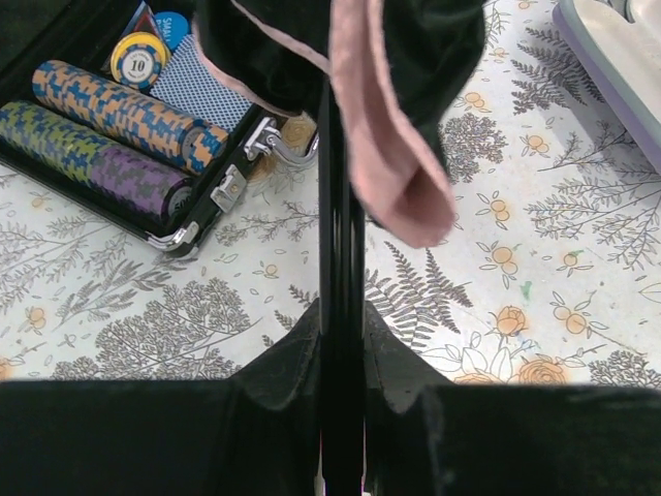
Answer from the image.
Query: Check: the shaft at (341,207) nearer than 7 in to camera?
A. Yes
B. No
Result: A
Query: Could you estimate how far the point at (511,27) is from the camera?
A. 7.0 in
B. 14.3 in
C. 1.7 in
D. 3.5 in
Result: B
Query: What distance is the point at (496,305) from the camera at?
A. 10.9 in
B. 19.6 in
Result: A
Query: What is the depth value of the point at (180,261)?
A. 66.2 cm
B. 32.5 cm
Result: B
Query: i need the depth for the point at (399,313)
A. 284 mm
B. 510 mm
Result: A
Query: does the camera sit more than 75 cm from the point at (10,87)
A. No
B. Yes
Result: A
